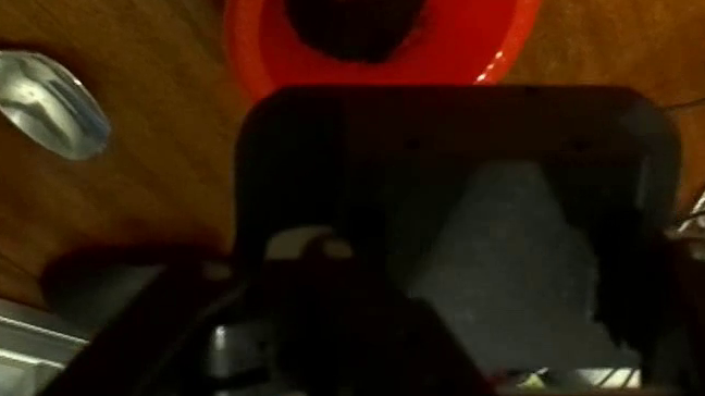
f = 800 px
Pixel <245, 342> is at a depth of 12 cm.
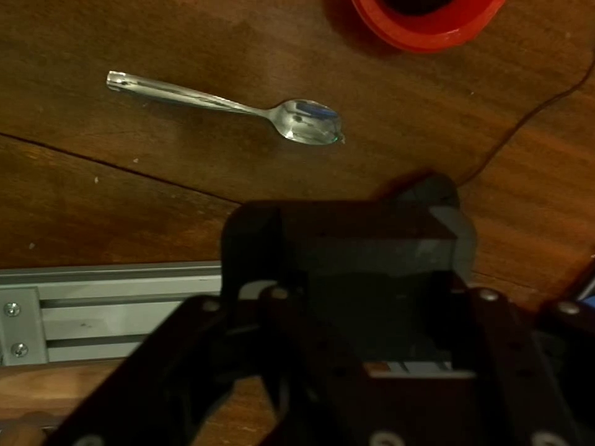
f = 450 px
The black block near <360, 230> is at a depth of 15 cm.
